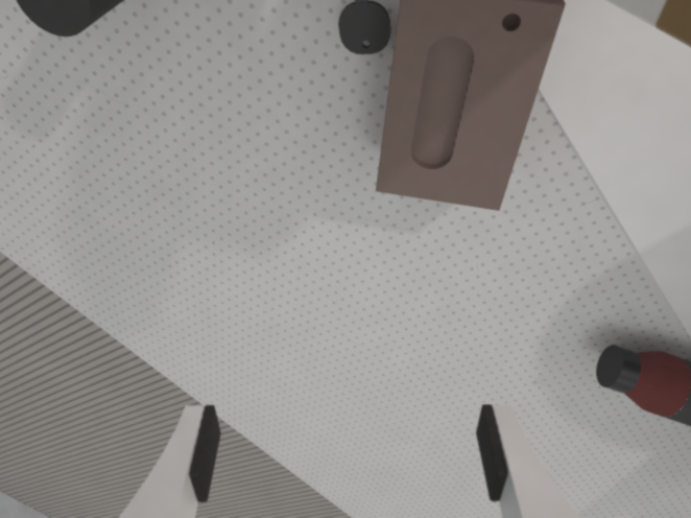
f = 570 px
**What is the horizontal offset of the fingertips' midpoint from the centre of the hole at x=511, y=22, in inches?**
2.1 inches.

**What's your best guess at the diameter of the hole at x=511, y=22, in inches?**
0.3 inches.

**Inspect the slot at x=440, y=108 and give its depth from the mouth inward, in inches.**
0.2 inches.

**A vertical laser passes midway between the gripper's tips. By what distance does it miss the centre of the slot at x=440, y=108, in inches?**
0.7 inches.

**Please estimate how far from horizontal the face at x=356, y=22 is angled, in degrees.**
0 degrees.

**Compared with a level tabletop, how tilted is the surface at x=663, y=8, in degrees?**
60 degrees.

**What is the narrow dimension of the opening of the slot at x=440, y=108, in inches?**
0.8 inches.

